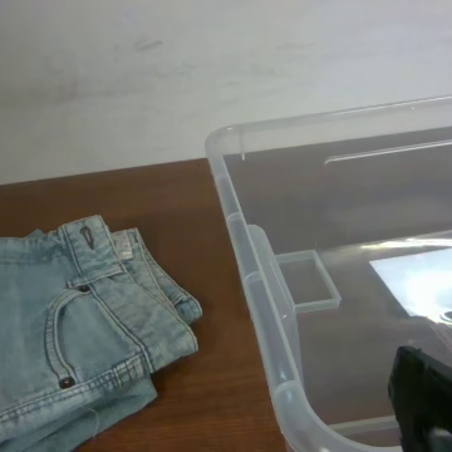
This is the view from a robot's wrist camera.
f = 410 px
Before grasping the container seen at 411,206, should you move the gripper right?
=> yes
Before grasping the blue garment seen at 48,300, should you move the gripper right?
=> no
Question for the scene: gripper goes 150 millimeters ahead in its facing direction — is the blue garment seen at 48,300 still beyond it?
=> yes
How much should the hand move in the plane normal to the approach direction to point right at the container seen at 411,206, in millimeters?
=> 202 millimeters right, then 78 millimeters down
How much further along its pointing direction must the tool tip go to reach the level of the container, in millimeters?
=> 280 millimeters
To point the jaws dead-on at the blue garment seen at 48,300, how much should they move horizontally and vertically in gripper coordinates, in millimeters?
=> 123 millimeters left, then 133 millimeters down
